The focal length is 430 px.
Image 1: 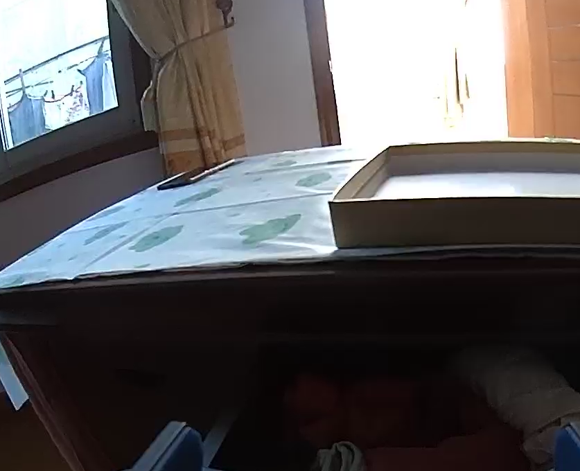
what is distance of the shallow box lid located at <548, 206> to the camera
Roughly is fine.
7 inches
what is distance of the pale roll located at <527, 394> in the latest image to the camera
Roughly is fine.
7 inches
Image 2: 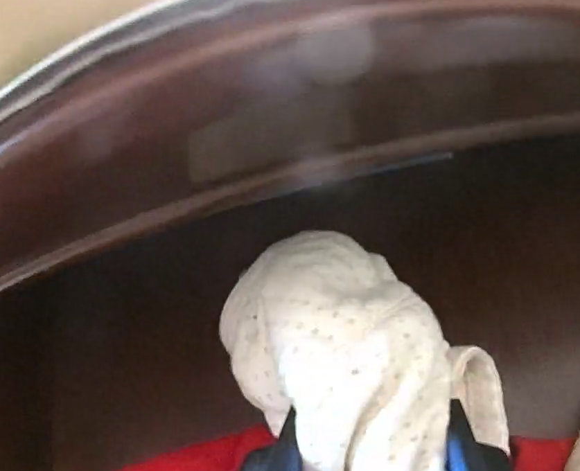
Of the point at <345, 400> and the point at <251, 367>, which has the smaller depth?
The point at <345, 400>
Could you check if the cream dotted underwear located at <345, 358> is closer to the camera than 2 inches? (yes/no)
No
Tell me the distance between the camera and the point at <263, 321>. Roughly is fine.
4 inches
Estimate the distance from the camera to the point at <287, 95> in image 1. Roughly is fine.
47 inches
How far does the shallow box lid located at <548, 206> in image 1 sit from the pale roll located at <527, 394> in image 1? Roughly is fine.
4 inches
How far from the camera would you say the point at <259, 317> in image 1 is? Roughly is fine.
10 inches
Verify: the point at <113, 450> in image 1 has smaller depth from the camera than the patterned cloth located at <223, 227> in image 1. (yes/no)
No
